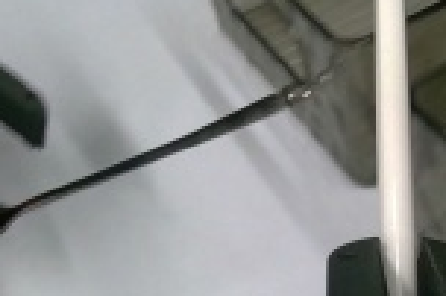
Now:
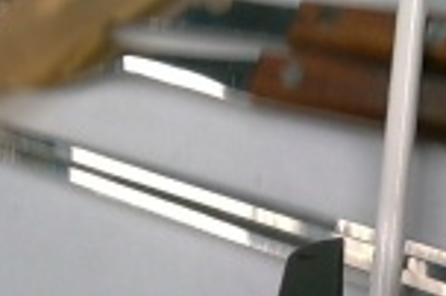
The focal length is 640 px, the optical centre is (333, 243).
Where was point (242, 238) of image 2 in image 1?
out of view
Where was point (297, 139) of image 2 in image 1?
out of view
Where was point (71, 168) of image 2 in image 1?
out of view
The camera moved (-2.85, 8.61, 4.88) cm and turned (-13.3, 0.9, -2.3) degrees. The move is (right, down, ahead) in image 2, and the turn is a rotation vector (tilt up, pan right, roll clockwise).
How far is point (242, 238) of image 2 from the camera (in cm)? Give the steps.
In image 1: out of view, so can't triangulate
Depth by eye ~ 14.8 cm
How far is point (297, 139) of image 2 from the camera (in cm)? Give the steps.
In image 1: out of view, so can't triangulate
Depth by eye ~ 15.7 cm
